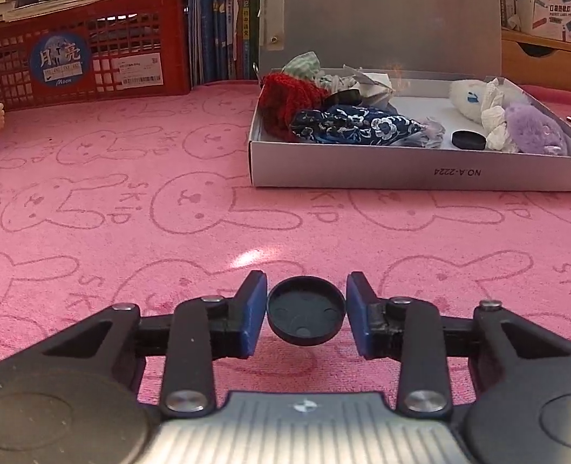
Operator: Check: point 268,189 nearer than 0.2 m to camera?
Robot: no
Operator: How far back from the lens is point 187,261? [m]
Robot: 0.225 m
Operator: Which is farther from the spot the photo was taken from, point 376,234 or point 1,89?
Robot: point 1,89
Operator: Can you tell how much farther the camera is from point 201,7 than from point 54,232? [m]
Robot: 0.190 m
